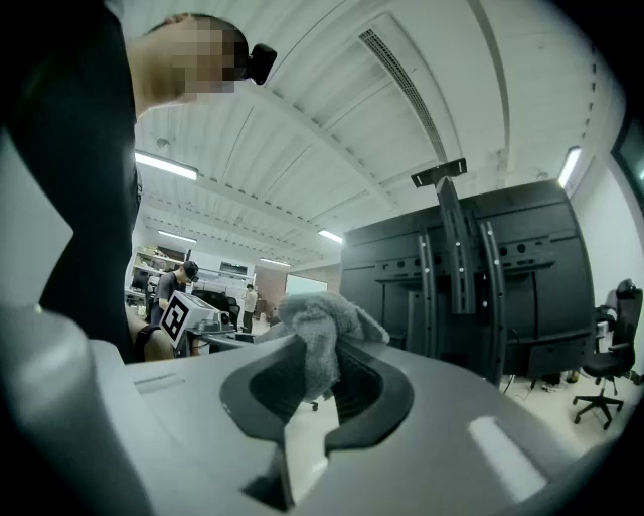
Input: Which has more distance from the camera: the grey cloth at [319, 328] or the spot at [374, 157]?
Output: the spot at [374, 157]
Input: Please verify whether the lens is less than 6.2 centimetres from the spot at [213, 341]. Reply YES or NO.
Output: NO
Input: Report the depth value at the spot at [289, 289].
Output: 273.6 centimetres
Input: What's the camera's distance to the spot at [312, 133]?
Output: 122.9 centimetres
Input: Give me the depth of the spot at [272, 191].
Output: 236.7 centimetres
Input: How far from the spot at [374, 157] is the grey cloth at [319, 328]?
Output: 205.9 centimetres
